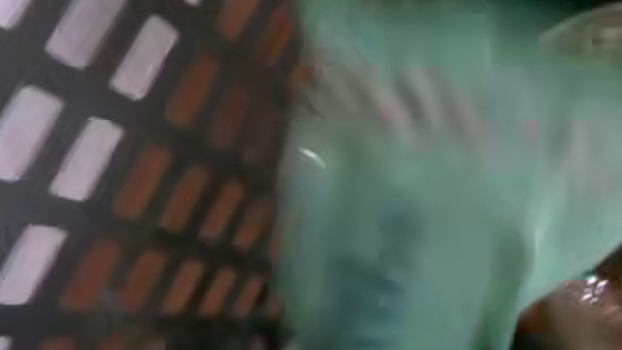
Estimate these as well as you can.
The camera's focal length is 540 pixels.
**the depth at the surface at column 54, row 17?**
Around 15.4 centimeters

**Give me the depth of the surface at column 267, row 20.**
Around 21.0 centimeters

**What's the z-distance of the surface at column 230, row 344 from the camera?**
Around 26.8 centimeters

